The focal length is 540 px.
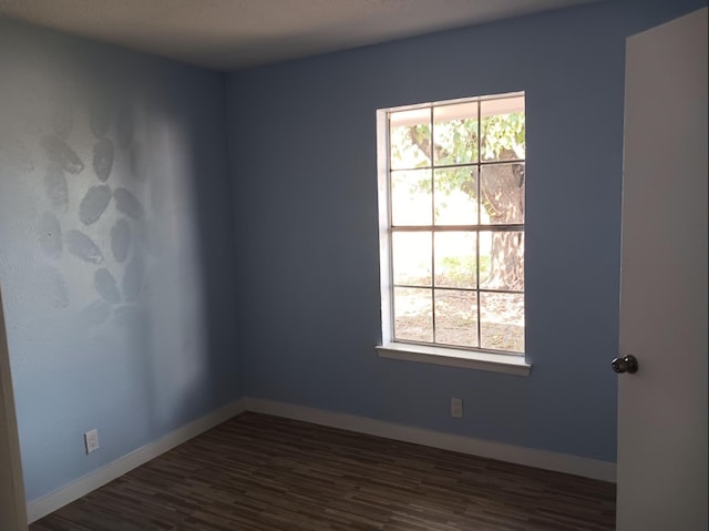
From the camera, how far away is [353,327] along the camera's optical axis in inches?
139

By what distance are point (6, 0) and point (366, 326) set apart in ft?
8.09

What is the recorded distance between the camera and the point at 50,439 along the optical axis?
275 cm

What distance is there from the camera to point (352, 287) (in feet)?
11.4

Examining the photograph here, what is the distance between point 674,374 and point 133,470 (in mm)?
2846

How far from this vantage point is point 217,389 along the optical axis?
3816mm

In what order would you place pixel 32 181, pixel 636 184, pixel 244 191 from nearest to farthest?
pixel 636 184 < pixel 32 181 < pixel 244 191

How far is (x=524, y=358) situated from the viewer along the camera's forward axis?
3037 millimetres

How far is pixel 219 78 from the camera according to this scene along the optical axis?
375cm

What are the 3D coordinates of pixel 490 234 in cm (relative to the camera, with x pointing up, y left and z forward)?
(18, -78, 312)

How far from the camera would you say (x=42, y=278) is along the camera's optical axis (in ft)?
8.84

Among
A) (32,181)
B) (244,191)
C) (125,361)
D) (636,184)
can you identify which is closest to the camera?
(636,184)

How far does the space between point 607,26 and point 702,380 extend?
5.84ft

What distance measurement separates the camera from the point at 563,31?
8.89 ft

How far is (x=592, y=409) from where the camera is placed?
285 centimetres

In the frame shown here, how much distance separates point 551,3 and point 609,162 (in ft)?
2.68

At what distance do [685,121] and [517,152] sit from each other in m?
1.34

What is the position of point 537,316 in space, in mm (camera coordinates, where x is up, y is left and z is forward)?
(-276, -994, 2941)

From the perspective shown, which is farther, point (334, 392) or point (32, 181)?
point (334, 392)

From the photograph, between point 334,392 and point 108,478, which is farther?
point 334,392

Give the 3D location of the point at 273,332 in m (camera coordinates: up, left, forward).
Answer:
(-0.47, 0.58, 3.85)

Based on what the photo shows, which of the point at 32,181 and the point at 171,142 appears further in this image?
the point at 171,142

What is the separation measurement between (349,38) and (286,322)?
1.88 m
